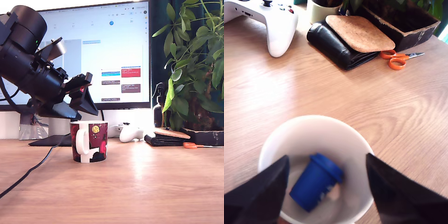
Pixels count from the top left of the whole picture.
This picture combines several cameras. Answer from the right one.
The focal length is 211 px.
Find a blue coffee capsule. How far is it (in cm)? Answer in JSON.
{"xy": [316, 182], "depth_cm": 17.4}
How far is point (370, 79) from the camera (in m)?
0.345
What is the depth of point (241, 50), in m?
0.337
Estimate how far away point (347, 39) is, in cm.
33.5
